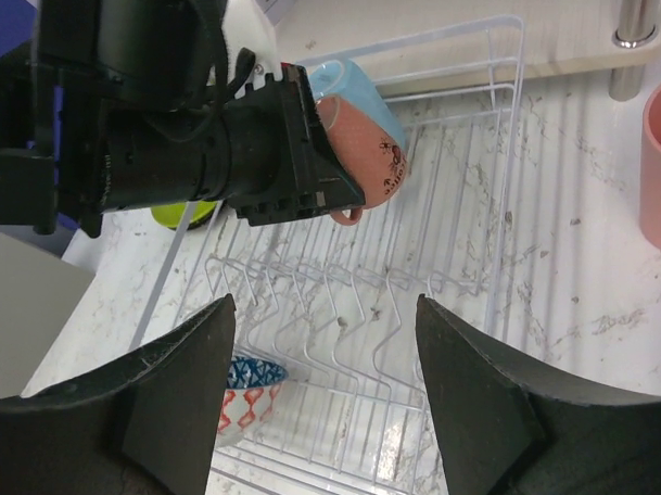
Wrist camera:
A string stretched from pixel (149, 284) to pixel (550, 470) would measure 59.4 centimeters.
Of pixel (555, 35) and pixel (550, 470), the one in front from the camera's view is pixel (550, 470).
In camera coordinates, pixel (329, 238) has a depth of 48.2 centimeters.
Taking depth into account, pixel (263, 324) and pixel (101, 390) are 40.2 centimeters apart.
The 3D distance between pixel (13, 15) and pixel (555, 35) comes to 75.3 centimeters.
